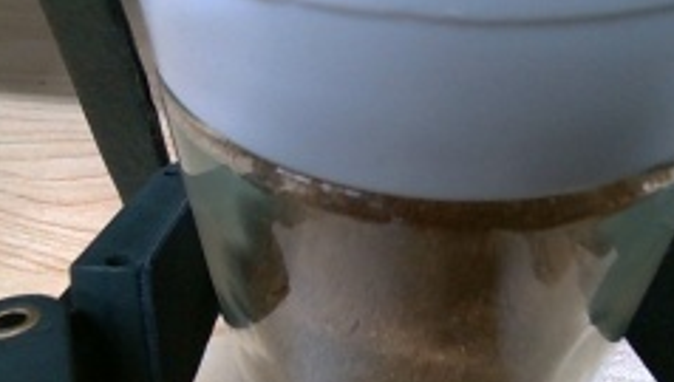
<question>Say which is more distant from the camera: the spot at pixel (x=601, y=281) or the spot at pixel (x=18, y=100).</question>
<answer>spot at pixel (x=18, y=100)</answer>
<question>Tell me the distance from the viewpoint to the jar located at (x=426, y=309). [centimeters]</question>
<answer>6.2</answer>
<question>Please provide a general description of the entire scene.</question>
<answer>A round container with a pale, smooth upper part and a shiny, brownish lower part fills most of the view. Dark gripper parts appear on both sides of it. A light surface with a wood-grain pattern is visible at the left.</answer>
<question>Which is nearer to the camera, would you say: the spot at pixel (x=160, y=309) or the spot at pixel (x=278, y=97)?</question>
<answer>spot at pixel (x=278, y=97)</answer>
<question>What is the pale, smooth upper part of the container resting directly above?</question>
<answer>A shiny, brownish metallic-looking lower part.</answer>
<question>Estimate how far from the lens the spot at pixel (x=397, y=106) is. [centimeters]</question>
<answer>4.7</answer>
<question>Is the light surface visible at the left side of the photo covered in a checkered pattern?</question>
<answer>No, it has a wood-grain pattern.</answer>
